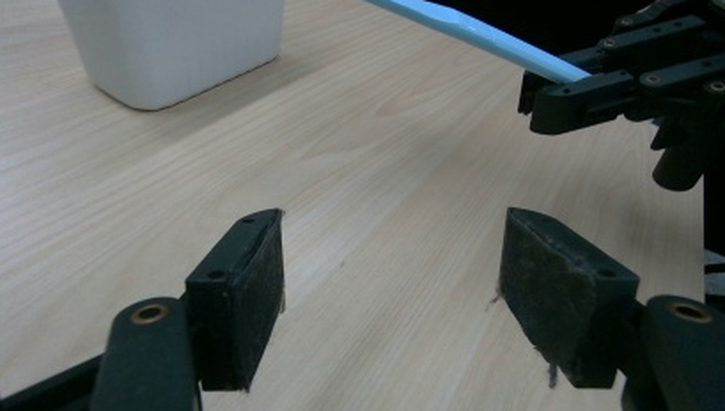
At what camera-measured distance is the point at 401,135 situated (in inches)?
11.74

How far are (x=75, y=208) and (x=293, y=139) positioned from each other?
131 mm

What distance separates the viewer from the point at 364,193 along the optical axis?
246 mm

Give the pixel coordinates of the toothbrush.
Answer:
(470, 31)

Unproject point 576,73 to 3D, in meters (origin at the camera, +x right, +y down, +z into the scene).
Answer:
(0.097, -0.059, 0.172)

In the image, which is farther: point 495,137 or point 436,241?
point 495,137

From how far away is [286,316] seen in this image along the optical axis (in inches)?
7.13

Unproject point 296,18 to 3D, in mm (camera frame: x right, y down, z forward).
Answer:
(-68, -193, 397)

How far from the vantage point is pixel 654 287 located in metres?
0.245

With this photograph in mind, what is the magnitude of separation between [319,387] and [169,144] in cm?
17.2

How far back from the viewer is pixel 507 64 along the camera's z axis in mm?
433

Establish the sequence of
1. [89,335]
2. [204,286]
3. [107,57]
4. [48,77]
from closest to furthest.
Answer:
[204,286], [89,335], [107,57], [48,77]

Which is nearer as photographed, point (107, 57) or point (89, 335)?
point (89, 335)

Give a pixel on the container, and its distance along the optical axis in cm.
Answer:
[178, 39], 23.4 cm

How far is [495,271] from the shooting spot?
226 millimetres

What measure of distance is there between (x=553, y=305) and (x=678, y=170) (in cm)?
21.1

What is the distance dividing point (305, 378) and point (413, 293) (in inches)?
2.80

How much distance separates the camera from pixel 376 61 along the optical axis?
1.216ft

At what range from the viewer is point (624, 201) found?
30.3 centimetres
